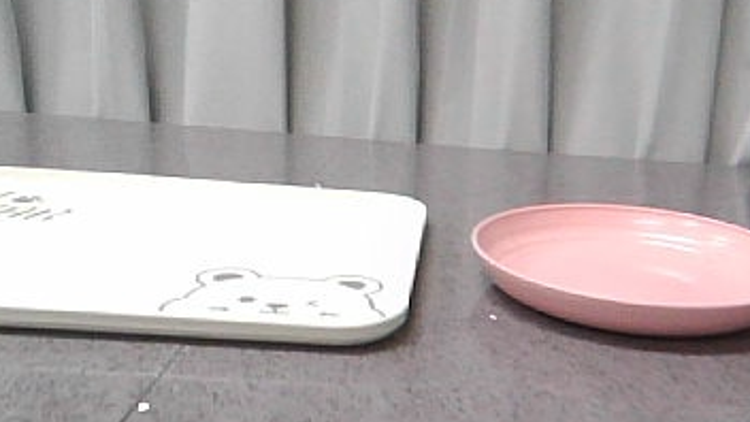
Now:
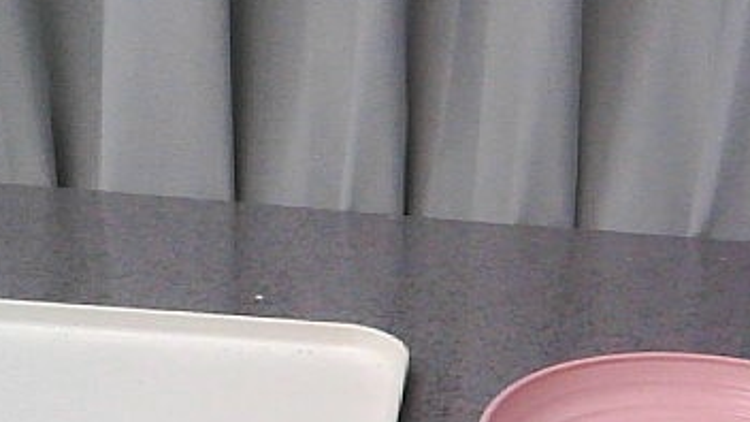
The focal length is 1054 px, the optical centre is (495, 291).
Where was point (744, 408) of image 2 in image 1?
[648, 237]
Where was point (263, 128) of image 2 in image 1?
[308, 79]
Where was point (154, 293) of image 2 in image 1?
[244, 184]
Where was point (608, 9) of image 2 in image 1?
out of view
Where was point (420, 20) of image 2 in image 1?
out of view
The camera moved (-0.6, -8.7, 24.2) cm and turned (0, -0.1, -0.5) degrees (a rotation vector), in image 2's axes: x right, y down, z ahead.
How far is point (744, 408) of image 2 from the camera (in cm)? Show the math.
Same point in image 1: (648, 237)
Lens distortion: small
With the camera's turn undone = (648, 237) rotated by (0, 0.1, 0.5) degrees = (650, 238)
Disparity in y = 238 - 408 = -170 px
Pixels from centre = 238 - 291 = -53 px
Depth = (focal length * move down - pixels from centre * move ahead) / disparity = (1054 * (-8.7) - (-53) * 24.2) / (-170) = (-9169.8 - (-1282.6)) / (-170) = -7887.2 / (-170) = 46.4 cm
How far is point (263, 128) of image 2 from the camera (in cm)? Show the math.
Same point in image 1: (308, 79)
Lens distortion: small
With the camera's turn undone = (308, 79) rotated by (0, 0.1, 0.5) degrees = (312, 77)
Disparity in y = 77 - 128 = -51 px
Pixels from centre = 77 - 291 = -214 px
Depth = (focal length * move down - pixels from centre * move ahead) / disparity = (1054 * (-8.7) - (-214) * 24.2) / (-51) = (-9169.8 - (-5178.8)) / (-51) = -3991 / (-51) = 78.3 cm
